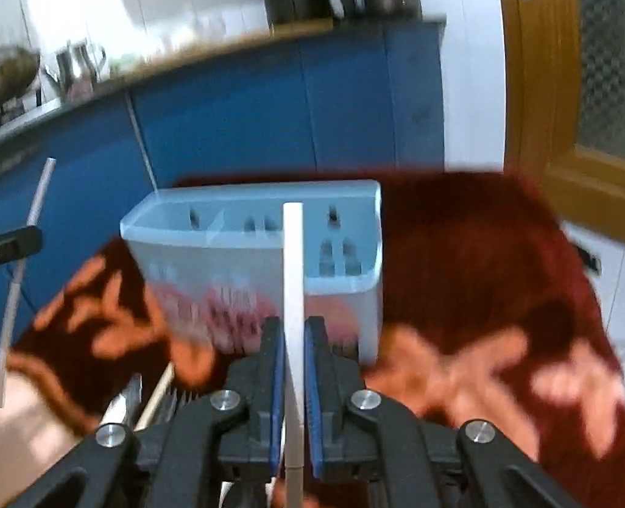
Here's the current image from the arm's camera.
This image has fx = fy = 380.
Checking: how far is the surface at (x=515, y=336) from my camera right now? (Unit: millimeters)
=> 267 millimeters
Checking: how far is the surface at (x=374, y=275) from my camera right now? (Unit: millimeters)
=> 236 millimeters
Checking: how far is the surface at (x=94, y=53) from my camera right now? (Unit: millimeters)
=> 854 millimeters
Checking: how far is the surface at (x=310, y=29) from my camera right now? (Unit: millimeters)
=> 859 millimeters
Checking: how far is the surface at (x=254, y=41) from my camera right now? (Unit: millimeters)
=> 763 millimeters
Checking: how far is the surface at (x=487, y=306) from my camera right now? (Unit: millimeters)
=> 291 millimeters
